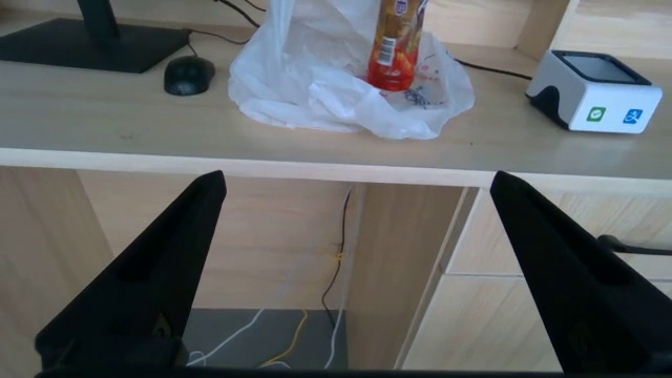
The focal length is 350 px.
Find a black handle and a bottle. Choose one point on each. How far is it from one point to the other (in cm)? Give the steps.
Black handle: pixel (643, 251), depth: about 39.7 cm
Bottle: pixel (393, 61), depth: about 45.5 cm
Difference across the image: about 36.6 cm
Depth difference = 45.5 - 39.7 = 5.8 cm
Straight-line distance = sqrt(difference across the image^2 + depth difference^2) = sqrt(36.6^2 + 5.8^2) = 37.1 cm
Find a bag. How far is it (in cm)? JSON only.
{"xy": [299, 87], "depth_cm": 33.4}
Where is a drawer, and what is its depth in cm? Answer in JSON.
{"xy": [633, 218], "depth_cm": 38.7}
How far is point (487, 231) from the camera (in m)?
0.386
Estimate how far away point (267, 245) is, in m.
1.055
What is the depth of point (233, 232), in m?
1.021
